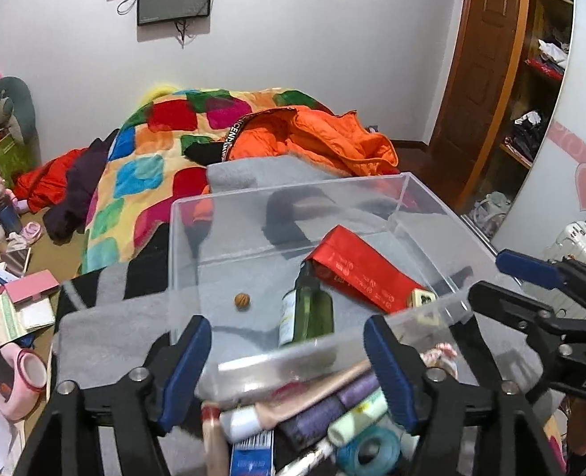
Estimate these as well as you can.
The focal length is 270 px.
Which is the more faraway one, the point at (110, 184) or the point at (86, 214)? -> The point at (86, 214)
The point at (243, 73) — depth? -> Approximately 57.1 inches
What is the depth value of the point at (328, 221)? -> Approximately 11.7 inches
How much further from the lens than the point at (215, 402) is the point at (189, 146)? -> Approximately 18.6 inches
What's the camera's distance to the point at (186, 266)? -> Approximately 8.3 inches
